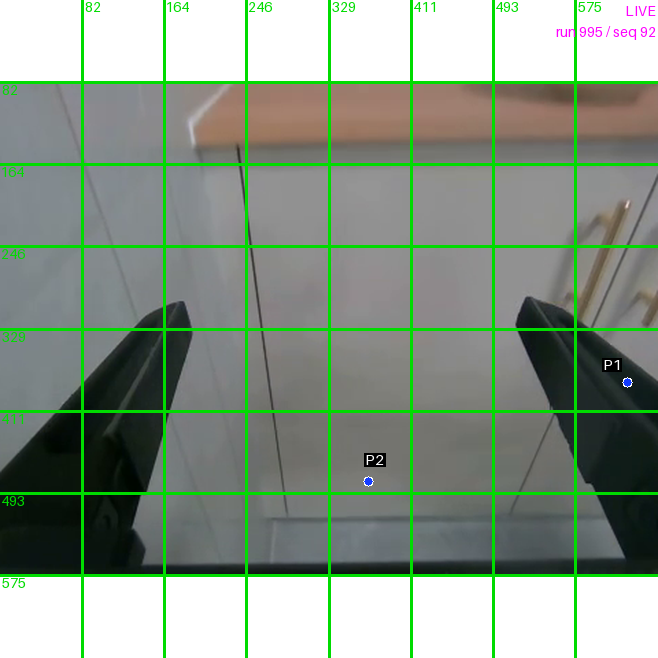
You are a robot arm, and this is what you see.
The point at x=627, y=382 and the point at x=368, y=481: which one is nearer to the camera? the point at x=627, y=382
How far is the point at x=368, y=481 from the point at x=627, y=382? ~681 mm
